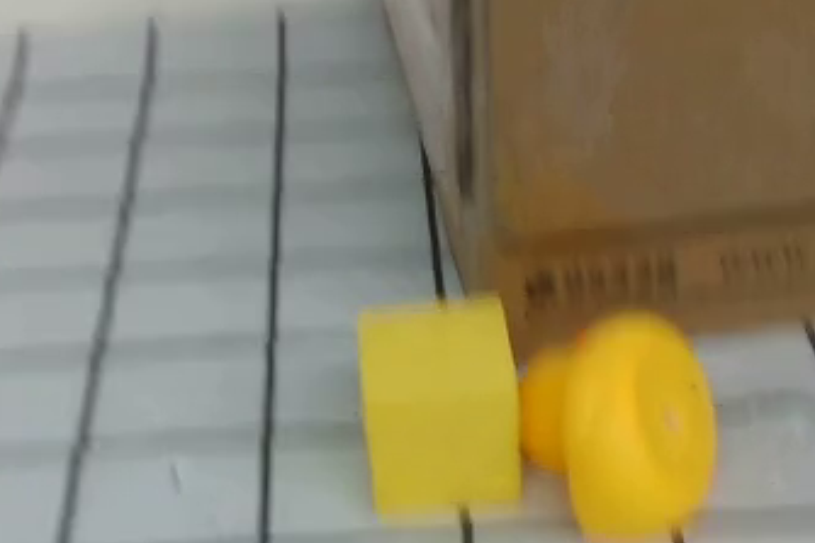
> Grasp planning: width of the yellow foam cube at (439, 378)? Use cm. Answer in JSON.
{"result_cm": 3.5}
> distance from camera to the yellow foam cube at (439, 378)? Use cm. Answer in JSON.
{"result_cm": 33.3}
